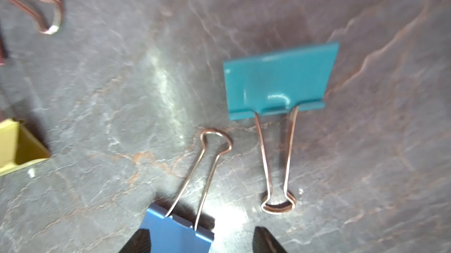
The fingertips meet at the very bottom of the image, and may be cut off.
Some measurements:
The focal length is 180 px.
distance from fingertips to the yellow clip at pixel (6,149)?
Answer:
Around 5.5 inches.
distance from fingertips to the blue binder clip at pixel (181,243)?
Answer:
Around 1.5 inches.
